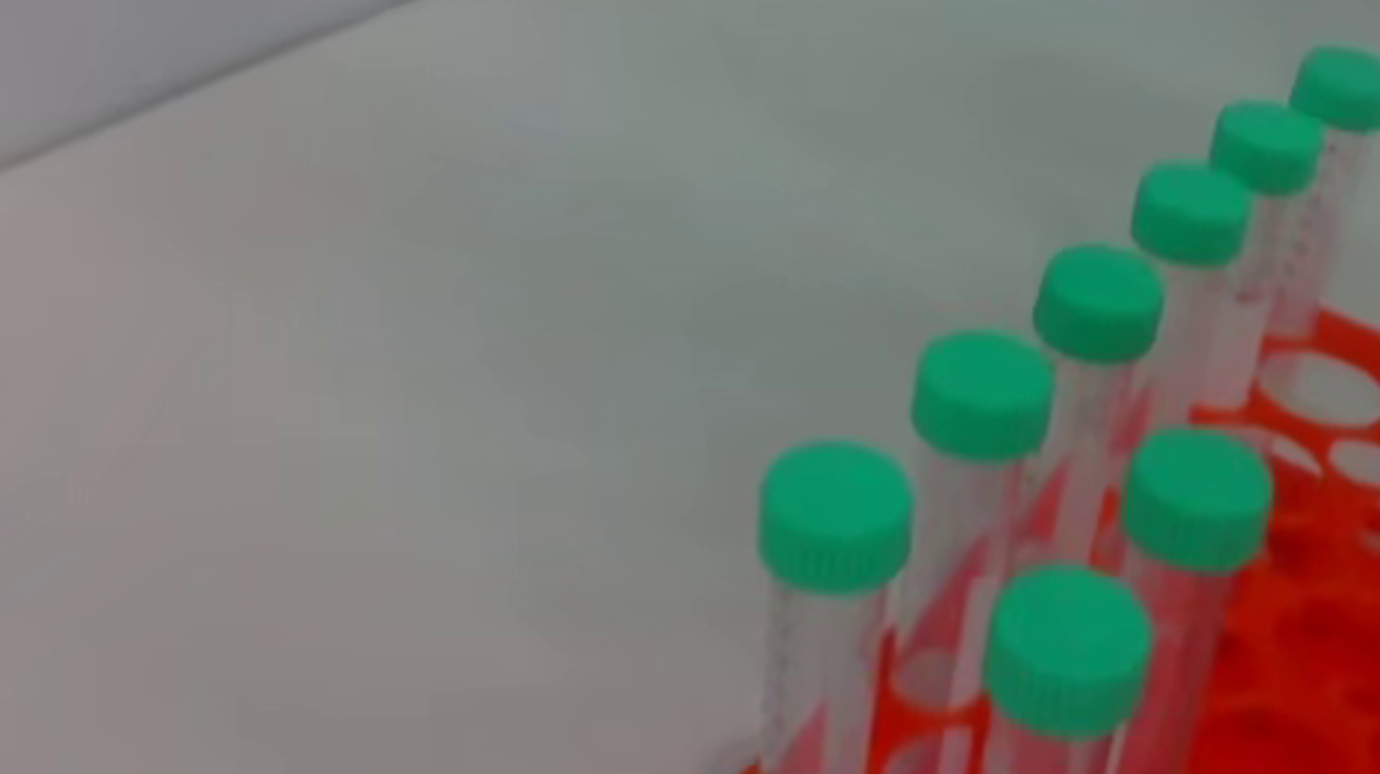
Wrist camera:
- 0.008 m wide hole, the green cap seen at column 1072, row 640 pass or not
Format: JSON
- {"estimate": false}
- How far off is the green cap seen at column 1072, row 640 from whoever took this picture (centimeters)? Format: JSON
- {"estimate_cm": 23}
